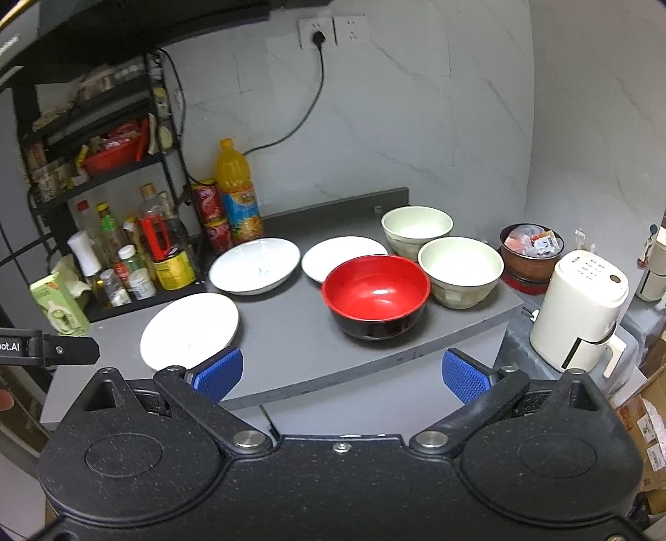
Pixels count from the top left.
**Can you measure the dark round tub at pixel column 530, row 256 to the red-and-black bowl at pixel column 376, row 295?**
~0.578 metres

**Tell me how far into the scene the red-and-black bowl at pixel column 376, row 295 sits, measured from the camera.**
~0.510 metres

**What distance separates the point at column 344, row 311 from the camera?**
~0.482 metres

**Which one is deeper in the image, the point at column 549, row 398 or the dark round tub at pixel column 530, row 256?**
The dark round tub at pixel column 530, row 256

**Taking the point at column 193, row 175 as the closer one, how much farther is the point at column 486, row 112?**
~0.120 metres

**What's the depth of the point at column 416, row 193 in this frame?**
~0.871 metres

**Depth check: which is nearer the camera, the point at column 226, row 431 or the point at column 197, row 187?**
The point at column 226, row 431

**What's the as-the-crow-flies distance from the point at column 193, row 175 to the point at column 486, row 112?**
~0.857 metres

